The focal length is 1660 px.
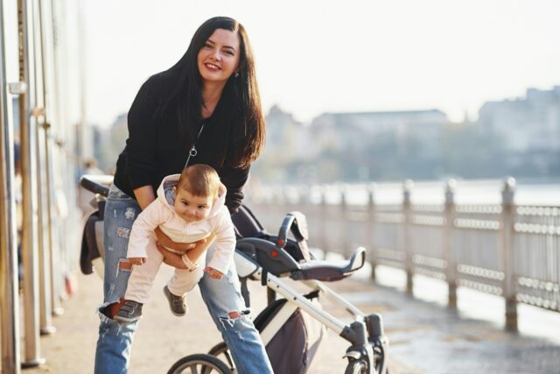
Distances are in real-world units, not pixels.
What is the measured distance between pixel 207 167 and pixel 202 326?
24.1 feet

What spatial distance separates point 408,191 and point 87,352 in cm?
973

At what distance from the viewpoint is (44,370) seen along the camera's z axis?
10.4 metres

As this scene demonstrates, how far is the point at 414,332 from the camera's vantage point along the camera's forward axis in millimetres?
14364

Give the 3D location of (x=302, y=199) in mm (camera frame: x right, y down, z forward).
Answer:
(442, 243, 32917)

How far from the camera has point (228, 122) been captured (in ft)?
23.1

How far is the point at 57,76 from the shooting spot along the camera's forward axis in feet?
64.7

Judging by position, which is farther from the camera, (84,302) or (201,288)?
(84,302)

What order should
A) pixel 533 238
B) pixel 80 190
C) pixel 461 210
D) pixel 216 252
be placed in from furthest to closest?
pixel 80 190 → pixel 461 210 → pixel 533 238 → pixel 216 252

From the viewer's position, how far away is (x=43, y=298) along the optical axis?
1244cm

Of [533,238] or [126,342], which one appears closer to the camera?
[126,342]

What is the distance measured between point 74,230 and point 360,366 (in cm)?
1874

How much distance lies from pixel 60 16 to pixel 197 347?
1021cm

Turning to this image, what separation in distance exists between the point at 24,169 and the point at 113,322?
3720mm

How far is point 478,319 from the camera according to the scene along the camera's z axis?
1595 centimetres

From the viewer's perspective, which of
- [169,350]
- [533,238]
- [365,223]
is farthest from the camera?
[365,223]

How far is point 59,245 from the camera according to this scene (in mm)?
19135

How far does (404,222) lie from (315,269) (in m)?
13.0

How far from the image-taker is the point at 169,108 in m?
6.85

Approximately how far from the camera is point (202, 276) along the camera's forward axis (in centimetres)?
697

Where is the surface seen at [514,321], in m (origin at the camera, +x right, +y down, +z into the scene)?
(2.16, 1.23, 15.27)

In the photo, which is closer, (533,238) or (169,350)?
(169,350)

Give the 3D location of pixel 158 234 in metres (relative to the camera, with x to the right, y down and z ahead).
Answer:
(-0.49, 0.19, 6.69)
